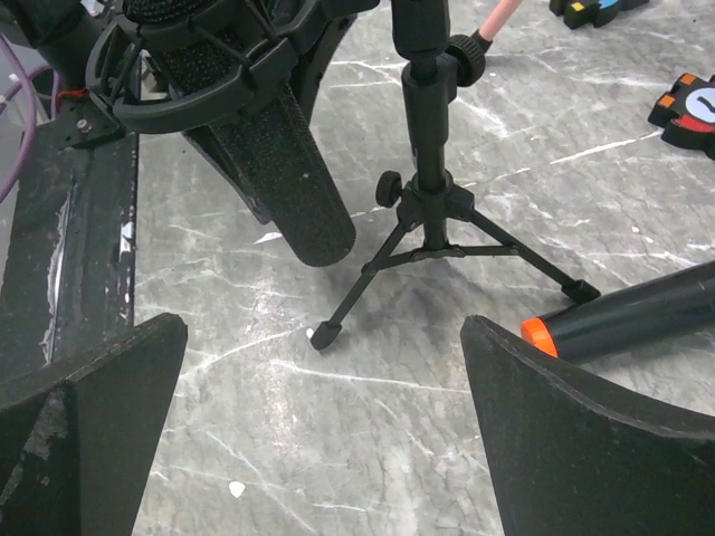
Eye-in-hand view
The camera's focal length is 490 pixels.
Laterally, the tripod at (432,201) lies away from the gripper tips by 2.2 inches right.
Laterally, the black base rail at (63,246) lies away from the gripper tips by 9.1 inches left.
Measured from the camera, the tripod at (432,201) is 10.3 inches away.
The gripper's remaining advance to be level with the black base rail at (63,246) is 7.7 inches.
